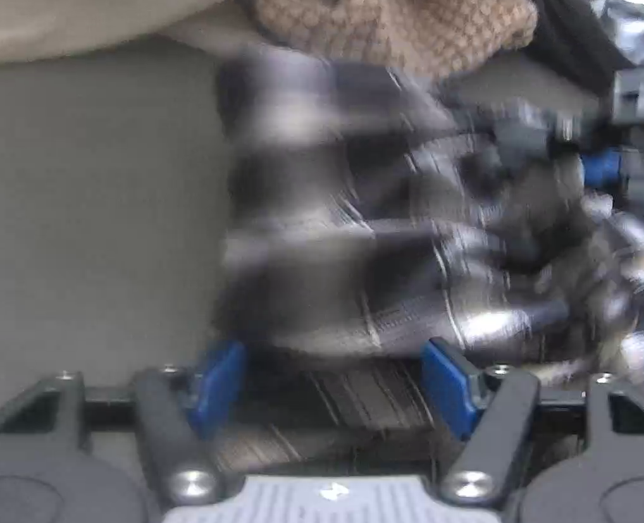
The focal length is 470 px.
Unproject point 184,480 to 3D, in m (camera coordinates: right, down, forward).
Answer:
(-0.021, 0.033, 0.065)

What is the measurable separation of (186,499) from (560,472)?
56 millimetres

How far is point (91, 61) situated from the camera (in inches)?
11.30

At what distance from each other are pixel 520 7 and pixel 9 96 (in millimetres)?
386

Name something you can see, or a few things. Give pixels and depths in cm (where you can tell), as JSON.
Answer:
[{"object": "black-and-white plaid shirt", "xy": [361, 209]}, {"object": "grey bed sheet", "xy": [13, 196], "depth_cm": 22.0}, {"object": "pink knit sweater", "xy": [393, 13], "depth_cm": 30.7}]

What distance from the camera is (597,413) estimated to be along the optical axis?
0.253 ft

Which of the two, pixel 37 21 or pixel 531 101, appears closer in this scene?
pixel 37 21

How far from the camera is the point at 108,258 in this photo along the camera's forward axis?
0.215 metres

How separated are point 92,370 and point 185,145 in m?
0.139

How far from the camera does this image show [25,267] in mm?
202

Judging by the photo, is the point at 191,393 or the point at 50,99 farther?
the point at 50,99

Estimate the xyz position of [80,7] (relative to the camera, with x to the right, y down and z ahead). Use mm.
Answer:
(-166, -171, 260)

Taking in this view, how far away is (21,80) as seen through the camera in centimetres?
26.7

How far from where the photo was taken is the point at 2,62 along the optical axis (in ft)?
0.888

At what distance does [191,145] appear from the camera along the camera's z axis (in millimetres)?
262

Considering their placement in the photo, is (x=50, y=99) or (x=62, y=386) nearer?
(x=62, y=386)

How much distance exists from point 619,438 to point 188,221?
0.694ft

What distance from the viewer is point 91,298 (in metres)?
0.202
